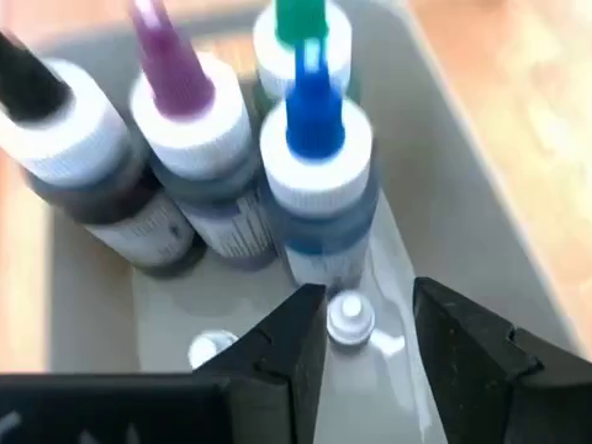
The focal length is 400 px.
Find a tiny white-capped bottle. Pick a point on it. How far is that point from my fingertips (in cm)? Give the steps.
Where the fingertips would meet: at (371, 291), depth ≈ 10.9 cm
Tiny white-capped bottle: at (348, 317), depth ≈ 12.9 cm
Forward = object depth - fingertip depth = 12.9 - 10.9 = 2.0 cm
Right of the fingertips ≈ -0.6 cm
Down from the fingertips ≈ 1.2 cm
Distance = sqrt(forward^2 + right^2 + down^2) = sqrt(2.0^2 + (-0.6)^2 + 1.2^2) = 2.4 cm
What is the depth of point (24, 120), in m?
0.09
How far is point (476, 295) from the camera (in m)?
0.14
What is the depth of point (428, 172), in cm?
14.8
